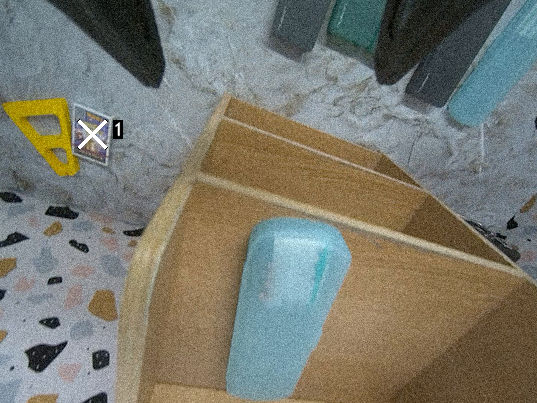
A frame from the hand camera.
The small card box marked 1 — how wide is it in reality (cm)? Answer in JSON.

{"estimate_cm": 6.7}

